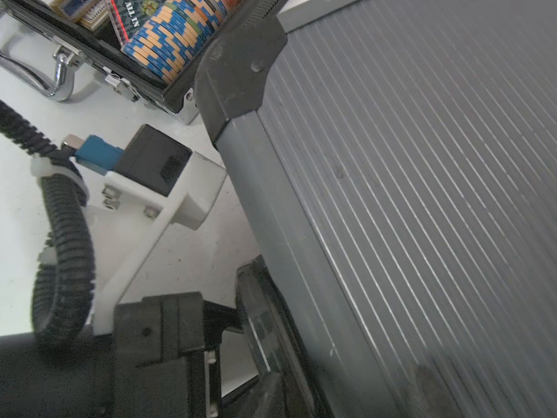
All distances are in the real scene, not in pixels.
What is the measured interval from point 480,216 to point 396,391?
0.064 meters

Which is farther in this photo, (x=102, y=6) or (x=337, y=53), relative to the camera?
(x=102, y=6)

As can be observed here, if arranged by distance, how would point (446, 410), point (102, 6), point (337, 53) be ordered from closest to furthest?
point (446, 410) < point (337, 53) < point (102, 6)

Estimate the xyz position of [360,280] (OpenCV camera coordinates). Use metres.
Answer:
(0.029, 0.023, 0.102)

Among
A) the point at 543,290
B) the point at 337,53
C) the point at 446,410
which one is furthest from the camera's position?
the point at 337,53

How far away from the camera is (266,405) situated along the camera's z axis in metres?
0.077

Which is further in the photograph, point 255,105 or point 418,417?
point 255,105

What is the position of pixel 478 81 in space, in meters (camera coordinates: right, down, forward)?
(0.086, -0.051, 0.122)

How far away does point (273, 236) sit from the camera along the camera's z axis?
0.111 m

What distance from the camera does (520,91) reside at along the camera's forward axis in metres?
0.119

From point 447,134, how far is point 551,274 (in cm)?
6.0

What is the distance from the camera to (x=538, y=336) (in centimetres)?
9.3

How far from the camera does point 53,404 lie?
101 millimetres

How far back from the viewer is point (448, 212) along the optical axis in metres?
0.107

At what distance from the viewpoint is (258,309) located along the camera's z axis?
10.8 cm

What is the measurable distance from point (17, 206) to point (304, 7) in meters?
0.243

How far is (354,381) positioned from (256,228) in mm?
58

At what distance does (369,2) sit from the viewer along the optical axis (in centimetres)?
13.8

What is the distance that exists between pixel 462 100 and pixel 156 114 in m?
0.216

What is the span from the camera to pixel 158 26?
224 millimetres

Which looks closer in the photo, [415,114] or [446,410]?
[446,410]

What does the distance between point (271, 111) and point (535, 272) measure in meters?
0.112

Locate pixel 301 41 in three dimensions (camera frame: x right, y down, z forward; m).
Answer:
(0.011, -0.069, 0.133)
